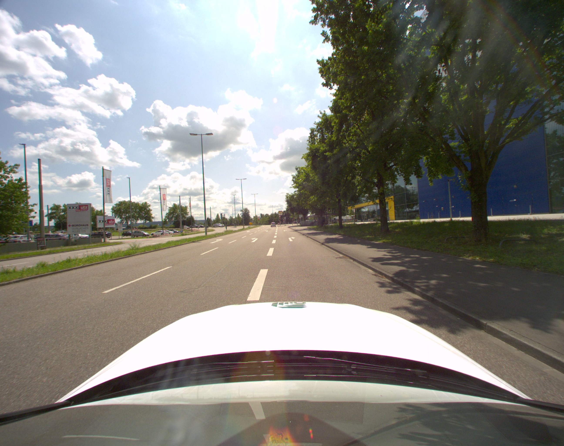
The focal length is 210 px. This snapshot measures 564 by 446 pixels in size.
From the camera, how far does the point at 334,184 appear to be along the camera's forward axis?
20.5 metres

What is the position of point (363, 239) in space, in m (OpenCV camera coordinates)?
(5.27, 1.20, 14.40)

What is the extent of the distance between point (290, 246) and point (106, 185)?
33.9 meters

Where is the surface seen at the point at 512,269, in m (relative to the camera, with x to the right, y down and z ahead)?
(5.50, 1.14, 5.12)

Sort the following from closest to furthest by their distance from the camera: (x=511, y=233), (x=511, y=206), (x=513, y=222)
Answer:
1. (x=511, y=233)
2. (x=513, y=222)
3. (x=511, y=206)

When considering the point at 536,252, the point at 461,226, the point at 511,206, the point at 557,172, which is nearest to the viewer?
the point at 536,252

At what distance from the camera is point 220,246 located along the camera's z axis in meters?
14.8

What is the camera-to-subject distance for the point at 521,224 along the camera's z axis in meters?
10.8

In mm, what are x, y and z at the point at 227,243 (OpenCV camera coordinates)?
(-4735, 1726, 17035)

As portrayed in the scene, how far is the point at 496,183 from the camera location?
23508 mm

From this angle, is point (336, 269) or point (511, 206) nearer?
point (336, 269)

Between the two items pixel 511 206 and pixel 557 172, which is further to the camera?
pixel 557 172

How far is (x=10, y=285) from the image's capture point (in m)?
5.84

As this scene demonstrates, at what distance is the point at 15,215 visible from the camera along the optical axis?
19.4 m

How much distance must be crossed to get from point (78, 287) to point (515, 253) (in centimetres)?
1275

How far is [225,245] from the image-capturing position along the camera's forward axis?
1537cm

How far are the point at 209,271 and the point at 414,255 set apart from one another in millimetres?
7312

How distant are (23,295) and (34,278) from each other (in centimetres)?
228

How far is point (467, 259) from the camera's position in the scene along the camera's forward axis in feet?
21.4

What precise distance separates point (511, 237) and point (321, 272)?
9.25m

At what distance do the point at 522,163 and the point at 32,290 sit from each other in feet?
114

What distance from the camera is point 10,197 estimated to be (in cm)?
1980

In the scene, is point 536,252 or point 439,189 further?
point 439,189
